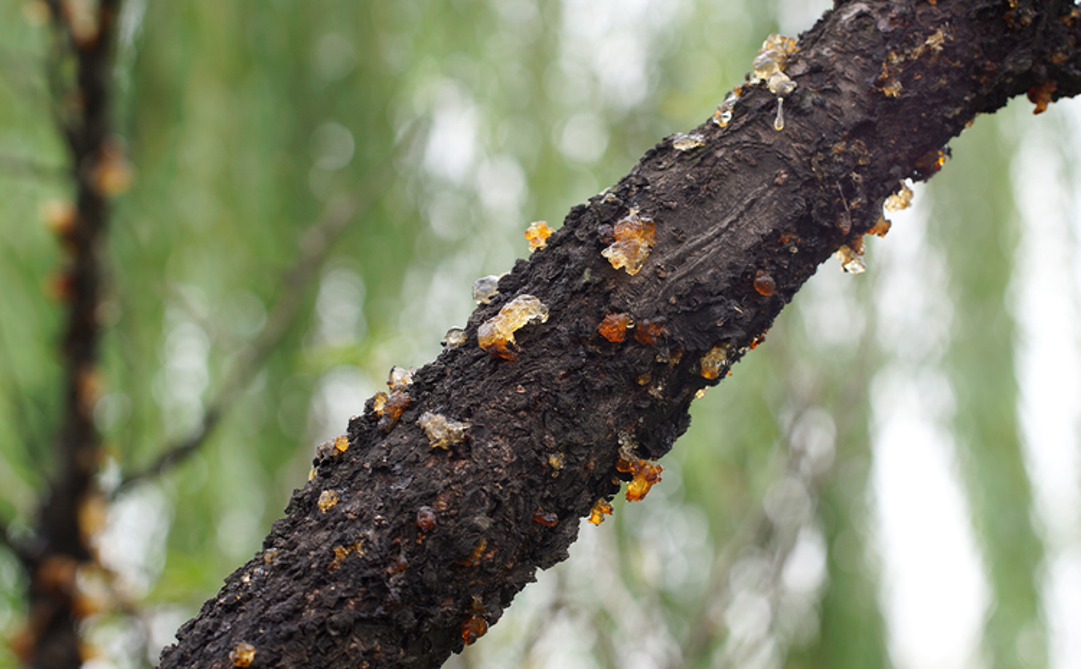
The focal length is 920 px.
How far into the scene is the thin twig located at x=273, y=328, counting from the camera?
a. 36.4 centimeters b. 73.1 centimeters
b
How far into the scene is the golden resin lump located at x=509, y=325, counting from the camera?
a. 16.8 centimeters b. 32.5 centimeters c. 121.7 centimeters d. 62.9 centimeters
b
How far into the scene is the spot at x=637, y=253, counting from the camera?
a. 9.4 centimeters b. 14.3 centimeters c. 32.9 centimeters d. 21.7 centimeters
c
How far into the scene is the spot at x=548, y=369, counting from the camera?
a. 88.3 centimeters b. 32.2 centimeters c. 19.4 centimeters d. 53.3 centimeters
b
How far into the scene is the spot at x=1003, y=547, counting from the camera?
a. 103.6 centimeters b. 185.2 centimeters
a
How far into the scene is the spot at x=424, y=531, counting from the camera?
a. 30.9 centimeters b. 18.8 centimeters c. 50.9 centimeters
a
